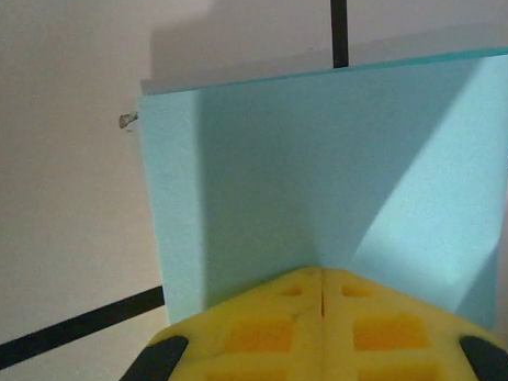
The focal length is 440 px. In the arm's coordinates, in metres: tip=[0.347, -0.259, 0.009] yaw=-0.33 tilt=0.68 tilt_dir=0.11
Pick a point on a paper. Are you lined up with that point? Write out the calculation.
Paper: pixel (335, 174)
Where the gripper would land if lowered straight down: (314, 288)
Error right in the image ≈ 0.003 m
Error up in the image ≈ 0.026 m
Image right, in the arm's axes = (cos(yaw), sin(yaw)) = (cos(-0.33), sin(-0.33)) = (0.946, -0.324)
Image up, in the arm's axes = (-sin(yaw), cos(yaw)) = (0.324, 0.946)
Move = error right · image right + error up · image up = 0.003 · (0.946, -0.324) + 0.026 · (0.324, 0.946) = (0.011, 0.024) m
Target = tip + move = (0.347, -0.259) + (0.011, 0.024) = (0.358, -0.235) m
Distance to move = √(0.011² + 0.024²) = 0.026 m
Lined up (within 0.02 m)? 0.026 ≥ 0.02, so no
